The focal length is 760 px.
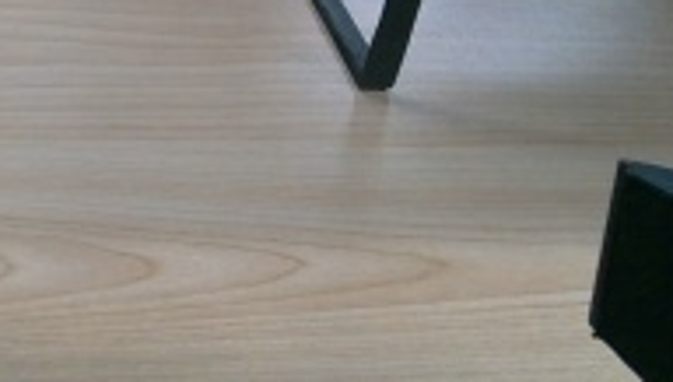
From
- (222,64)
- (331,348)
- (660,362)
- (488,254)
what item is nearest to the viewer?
(660,362)

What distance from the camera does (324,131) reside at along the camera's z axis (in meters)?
0.261

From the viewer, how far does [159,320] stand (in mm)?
181

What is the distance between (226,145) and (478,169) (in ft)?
0.273

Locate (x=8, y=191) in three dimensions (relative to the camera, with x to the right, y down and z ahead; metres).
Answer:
(-0.092, 0.000, 0.203)

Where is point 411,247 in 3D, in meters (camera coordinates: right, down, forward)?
(0.020, 0.016, 0.225)

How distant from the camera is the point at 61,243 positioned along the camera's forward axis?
19.2 cm

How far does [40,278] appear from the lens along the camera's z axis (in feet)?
0.596

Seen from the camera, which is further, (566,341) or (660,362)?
(566,341)

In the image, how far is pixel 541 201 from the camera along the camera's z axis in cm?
25.7

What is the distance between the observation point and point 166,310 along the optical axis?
0.185m

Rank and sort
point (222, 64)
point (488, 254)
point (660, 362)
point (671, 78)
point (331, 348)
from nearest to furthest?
1. point (660, 362)
2. point (331, 348)
3. point (488, 254)
4. point (222, 64)
5. point (671, 78)

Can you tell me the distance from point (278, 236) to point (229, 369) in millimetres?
49

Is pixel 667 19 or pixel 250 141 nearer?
pixel 250 141

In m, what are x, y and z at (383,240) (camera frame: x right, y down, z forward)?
(0.012, 0.014, 0.224)

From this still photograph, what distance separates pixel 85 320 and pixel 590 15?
0.980 ft

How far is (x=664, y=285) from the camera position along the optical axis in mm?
97

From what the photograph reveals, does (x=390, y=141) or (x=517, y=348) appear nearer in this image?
(x=517, y=348)

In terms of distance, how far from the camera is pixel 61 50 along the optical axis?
0.265m

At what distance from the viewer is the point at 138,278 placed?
0.190 metres

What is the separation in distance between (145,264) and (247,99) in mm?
91

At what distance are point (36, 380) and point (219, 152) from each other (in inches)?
3.93

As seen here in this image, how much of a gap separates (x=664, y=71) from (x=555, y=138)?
3.68 inches
